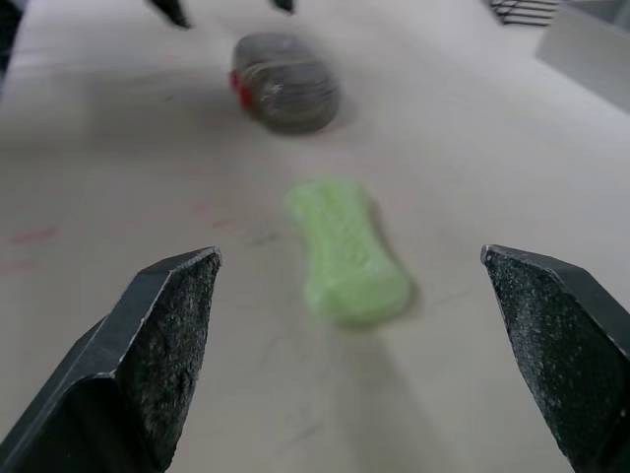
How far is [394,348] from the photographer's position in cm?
17.8

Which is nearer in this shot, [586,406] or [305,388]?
[586,406]

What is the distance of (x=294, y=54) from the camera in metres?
0.300

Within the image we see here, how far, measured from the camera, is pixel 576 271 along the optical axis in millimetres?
74

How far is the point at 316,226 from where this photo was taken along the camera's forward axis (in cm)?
22.0

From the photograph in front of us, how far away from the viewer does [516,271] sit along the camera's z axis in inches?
3.45

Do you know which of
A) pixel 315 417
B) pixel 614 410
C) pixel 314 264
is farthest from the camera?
pixel 314 264

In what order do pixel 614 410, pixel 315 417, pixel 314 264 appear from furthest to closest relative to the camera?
pixel 314 264 > pixel 315 417 > pixel 614 410

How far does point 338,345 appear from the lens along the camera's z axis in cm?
17.7

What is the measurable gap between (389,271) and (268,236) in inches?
2.76

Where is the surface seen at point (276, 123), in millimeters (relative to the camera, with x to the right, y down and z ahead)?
(-32, -91, 309)

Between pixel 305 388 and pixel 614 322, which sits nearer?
pixel 614 322

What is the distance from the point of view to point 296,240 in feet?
0.713

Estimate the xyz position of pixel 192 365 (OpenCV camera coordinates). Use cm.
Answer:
(-2.6, 2.7, 8.0)

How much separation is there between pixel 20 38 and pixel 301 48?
303mm

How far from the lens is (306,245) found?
21.5 cm

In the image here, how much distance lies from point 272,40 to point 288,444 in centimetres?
29.0

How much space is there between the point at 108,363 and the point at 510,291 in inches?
3.31

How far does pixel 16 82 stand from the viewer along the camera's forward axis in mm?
326

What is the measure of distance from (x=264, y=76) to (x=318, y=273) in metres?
0.159

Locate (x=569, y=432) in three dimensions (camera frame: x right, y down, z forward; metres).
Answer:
(0.046, 0.035, 0.068)

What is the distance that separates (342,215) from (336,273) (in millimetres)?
39

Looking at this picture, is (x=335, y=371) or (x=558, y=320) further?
(x=335, y=371)
